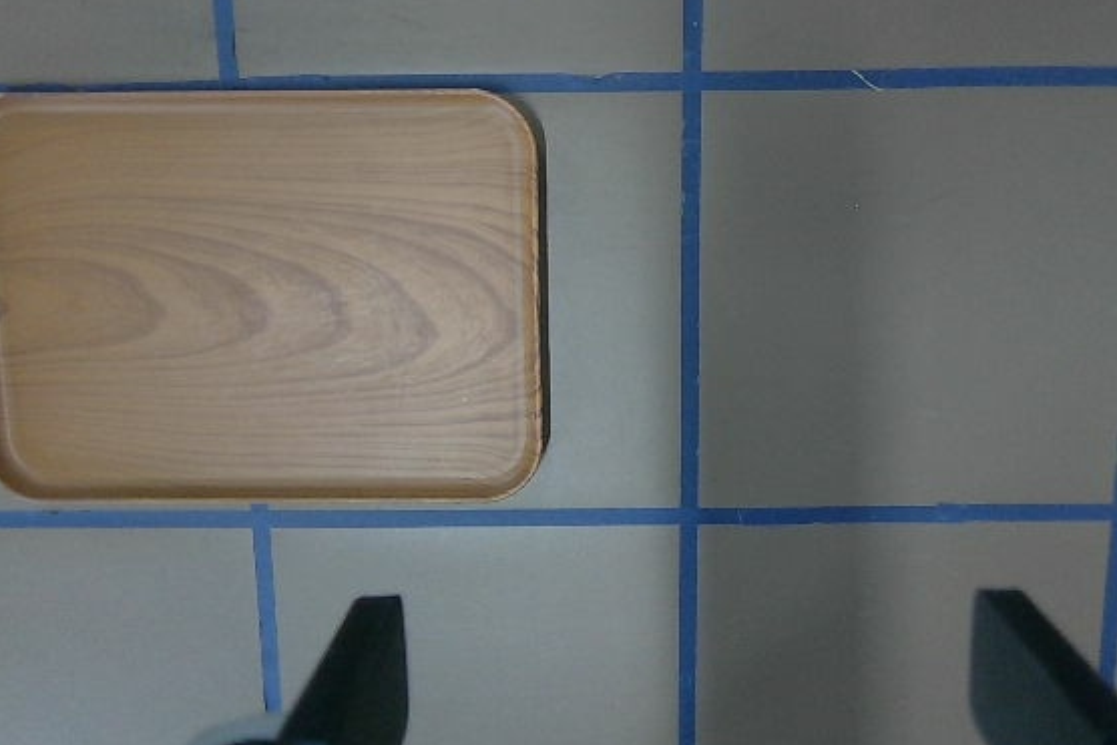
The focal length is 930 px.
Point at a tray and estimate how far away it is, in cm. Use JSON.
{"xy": [256, 290], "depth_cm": 50.6}
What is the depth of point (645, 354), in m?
0.51
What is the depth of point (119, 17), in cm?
48.5
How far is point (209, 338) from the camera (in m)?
0.51
